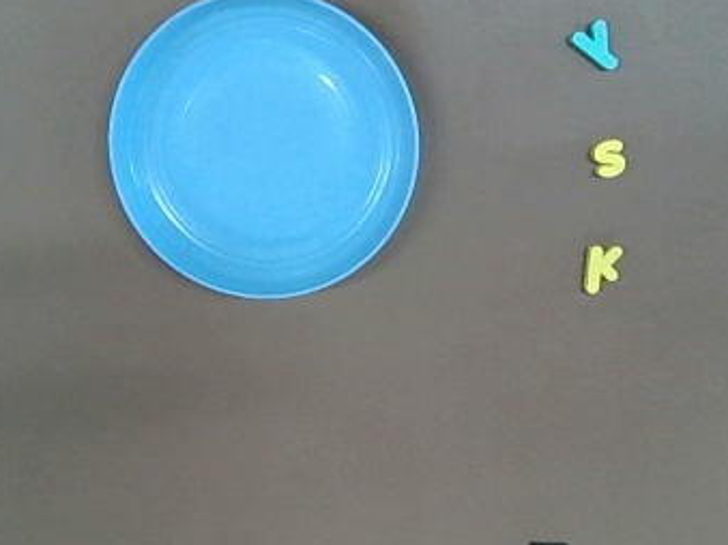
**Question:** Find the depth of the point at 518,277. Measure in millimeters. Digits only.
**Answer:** 576

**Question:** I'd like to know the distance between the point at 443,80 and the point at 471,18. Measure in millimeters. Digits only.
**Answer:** 43

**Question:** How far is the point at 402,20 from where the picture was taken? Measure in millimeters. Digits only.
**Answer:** 533

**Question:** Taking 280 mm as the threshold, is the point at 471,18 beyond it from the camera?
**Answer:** Yes.

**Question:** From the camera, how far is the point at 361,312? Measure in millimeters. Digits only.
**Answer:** 576

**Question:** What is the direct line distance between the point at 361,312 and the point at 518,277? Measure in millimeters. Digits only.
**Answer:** 110

